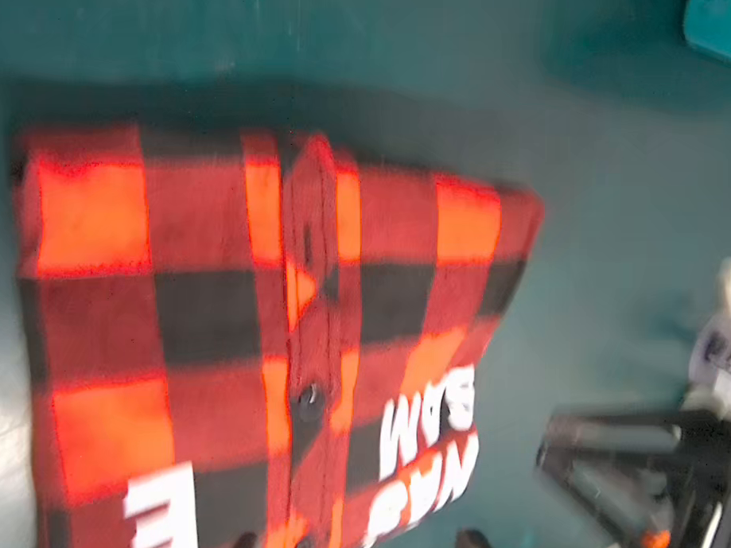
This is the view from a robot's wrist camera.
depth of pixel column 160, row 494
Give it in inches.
8.9 in

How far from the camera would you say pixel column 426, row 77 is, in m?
0.287 m

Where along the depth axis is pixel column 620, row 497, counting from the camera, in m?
0.244 m

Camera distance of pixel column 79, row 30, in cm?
19.7 cm

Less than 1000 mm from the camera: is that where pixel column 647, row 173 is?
yes

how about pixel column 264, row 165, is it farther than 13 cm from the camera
yes

